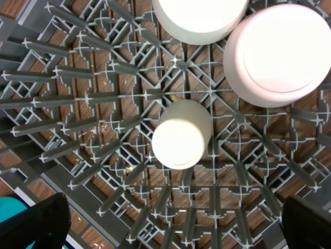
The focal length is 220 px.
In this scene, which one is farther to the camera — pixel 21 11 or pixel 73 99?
pixel 73 99

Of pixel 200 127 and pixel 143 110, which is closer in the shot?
pixel 200 127

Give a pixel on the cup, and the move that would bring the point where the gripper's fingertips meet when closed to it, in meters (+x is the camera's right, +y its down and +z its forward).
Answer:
(177, 140), offset (0.009, -0.017, 0.141)

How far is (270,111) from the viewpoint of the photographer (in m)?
0.315

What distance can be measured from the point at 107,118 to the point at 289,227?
322 mm

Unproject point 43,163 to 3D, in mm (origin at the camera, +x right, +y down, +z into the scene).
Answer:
(-196, 63, 367)

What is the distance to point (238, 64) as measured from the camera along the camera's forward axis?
9.14 inches

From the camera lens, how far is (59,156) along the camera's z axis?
328 millimetres

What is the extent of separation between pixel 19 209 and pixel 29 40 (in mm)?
322

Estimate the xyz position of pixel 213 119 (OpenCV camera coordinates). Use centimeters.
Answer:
(7.1, -0.7, 33.1)

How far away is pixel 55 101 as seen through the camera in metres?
0.328

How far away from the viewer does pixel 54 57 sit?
1.174 feet

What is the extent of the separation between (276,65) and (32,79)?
1.073ft

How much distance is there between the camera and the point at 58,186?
34.9 centimetres

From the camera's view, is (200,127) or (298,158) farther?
(298,158)

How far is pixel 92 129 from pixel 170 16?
0.736 feet

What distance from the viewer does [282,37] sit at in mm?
217

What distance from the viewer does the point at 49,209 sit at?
0.083 meters
